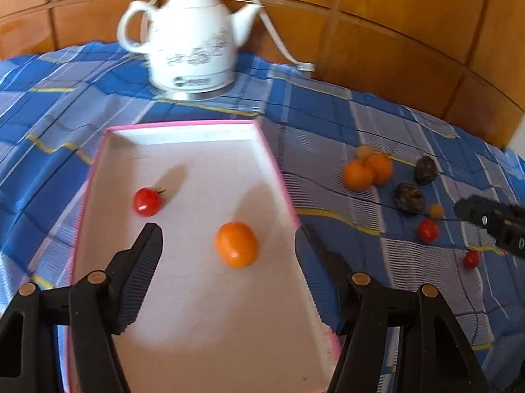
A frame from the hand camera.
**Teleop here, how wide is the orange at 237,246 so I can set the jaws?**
3.5 centimetres

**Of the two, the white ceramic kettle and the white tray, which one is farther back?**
The white ceramic kettle

